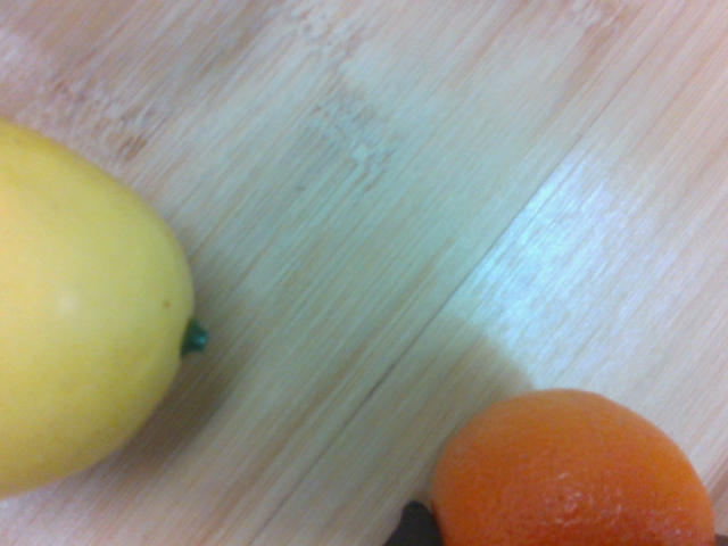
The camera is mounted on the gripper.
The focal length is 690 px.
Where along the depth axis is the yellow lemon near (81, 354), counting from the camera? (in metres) Somewhere near 0.103 meters.
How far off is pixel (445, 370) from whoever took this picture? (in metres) Estimated at 0.167 meters.
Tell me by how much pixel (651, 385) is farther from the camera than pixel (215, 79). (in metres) The gap is 0.033 meters.
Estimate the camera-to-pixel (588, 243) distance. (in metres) Somewhere near 0.176 meters.
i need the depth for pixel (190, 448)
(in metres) It's 0.151 meters away.
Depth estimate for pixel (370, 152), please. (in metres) The depth is 0.159 meters.
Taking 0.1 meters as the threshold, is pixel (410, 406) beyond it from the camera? Yes.
